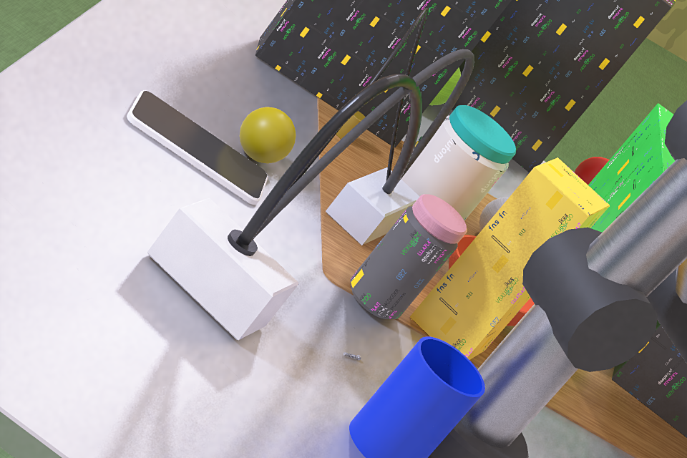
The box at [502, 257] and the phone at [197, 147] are 0.3 meters apart.
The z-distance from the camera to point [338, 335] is 1.7 meters.
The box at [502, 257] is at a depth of 1.8 meters.
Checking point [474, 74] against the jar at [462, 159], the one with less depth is the jar at [462, 159].
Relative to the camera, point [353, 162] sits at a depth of 2.1 meters.
